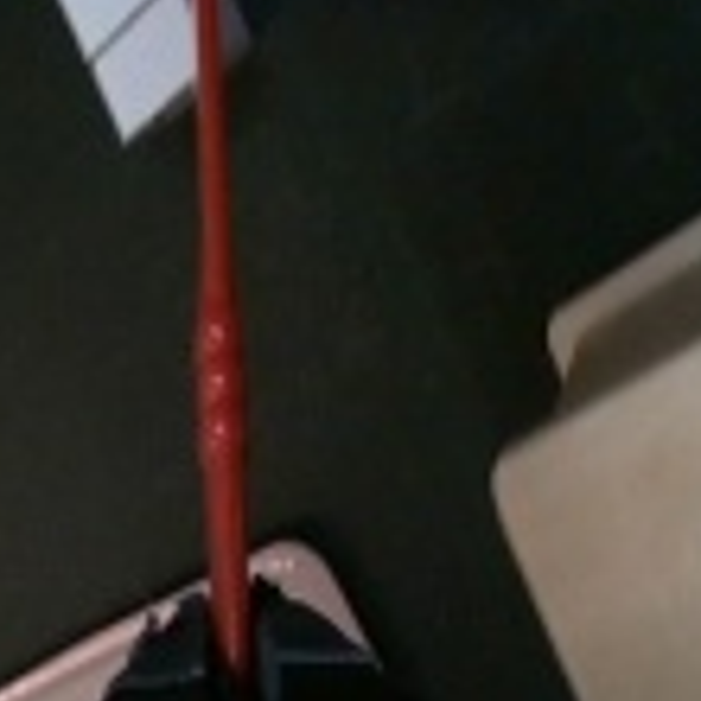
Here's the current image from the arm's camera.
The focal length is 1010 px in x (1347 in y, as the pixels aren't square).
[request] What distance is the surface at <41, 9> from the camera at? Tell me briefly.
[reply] Depth: 36.0 centimetres.
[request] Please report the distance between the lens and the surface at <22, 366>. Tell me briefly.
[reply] 39.3 centimetres or so.
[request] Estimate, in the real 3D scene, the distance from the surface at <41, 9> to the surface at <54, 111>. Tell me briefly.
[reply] ~2.7 centimetres
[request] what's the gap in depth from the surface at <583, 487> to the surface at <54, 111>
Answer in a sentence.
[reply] The surface at <54, 111> sits 13.8 centimetres further back.
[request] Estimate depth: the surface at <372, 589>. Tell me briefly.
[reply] Around 37.0 centimetres.
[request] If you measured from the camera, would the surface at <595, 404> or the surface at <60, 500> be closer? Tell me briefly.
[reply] The surface at <595, 404>.
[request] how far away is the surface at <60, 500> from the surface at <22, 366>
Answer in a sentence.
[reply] It comes to 4.4 centimetres.
